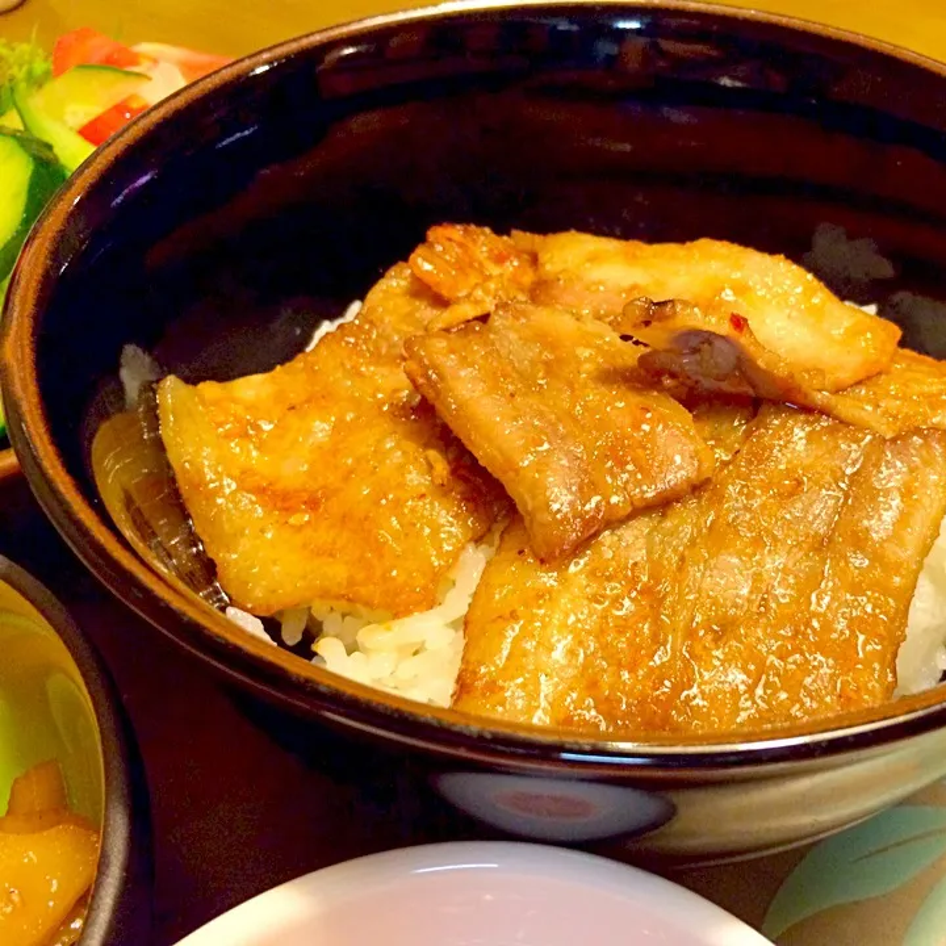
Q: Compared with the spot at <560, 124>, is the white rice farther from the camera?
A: no
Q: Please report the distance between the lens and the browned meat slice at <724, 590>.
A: 19.5 cm
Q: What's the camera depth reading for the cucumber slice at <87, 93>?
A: 30.0 cm
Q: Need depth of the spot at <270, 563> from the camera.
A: 20.1 cm
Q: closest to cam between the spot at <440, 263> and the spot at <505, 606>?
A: the spot at <505, 606>
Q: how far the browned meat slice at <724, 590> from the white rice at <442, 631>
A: 3.5 cm
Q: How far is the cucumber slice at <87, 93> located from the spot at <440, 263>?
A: 11.0 cm
